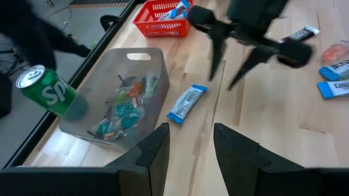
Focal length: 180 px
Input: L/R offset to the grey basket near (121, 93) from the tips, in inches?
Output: left 5.2 inches
